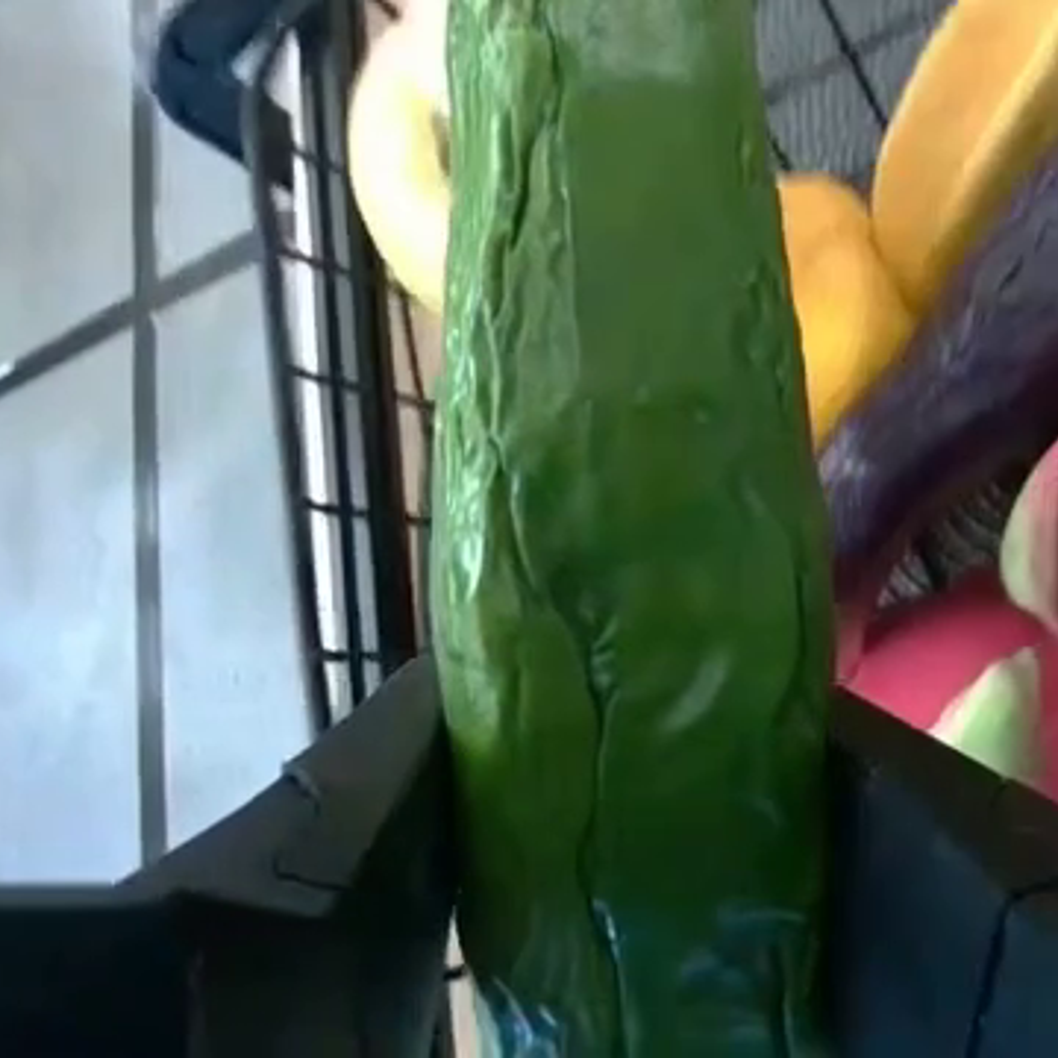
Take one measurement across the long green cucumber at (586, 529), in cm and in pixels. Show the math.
Physical size ≈ 3.3 cm
Edges: (434, 534), (824, 523)
Apparent size = √((824 - 434)² + (534 - 523)²) = 390 px
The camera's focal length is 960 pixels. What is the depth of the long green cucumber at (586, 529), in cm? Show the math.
Depth = focal length · physical size / apparent size = 960 · 3.3 / 390 = 8.1 cm
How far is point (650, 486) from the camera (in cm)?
7.6
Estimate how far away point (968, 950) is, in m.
0.062
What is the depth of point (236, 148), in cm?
42.2
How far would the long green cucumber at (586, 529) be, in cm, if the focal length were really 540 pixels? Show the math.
Depth = focal length · physical size / apparent size = 540 · 3.3 / 390 = 4.6 cm
